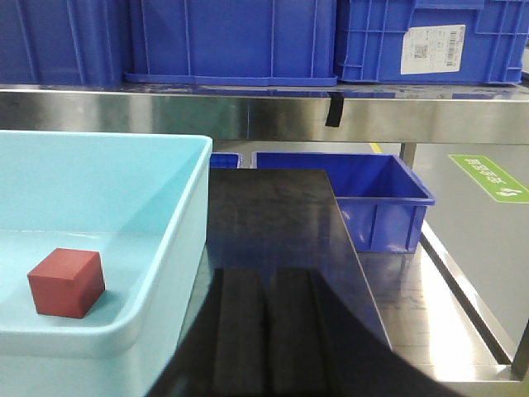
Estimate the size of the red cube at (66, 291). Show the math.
Real size ~ 4.8 cm
Edge pixels: (66, 249), (66, 317)
Apparent size = 317 - 249 = 68 px
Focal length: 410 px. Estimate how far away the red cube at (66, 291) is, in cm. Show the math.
Depth = focal length * real size / apparent size = 410 * 4.8 / 68 = 28.9 cm
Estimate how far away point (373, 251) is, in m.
1.211
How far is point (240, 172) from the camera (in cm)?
55.1
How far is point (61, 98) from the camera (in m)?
0.504
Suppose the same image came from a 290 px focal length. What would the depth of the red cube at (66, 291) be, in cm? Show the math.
Depth = focal length * real size / apparent size = 290 * 4.8 / 68 = 20.5 cm
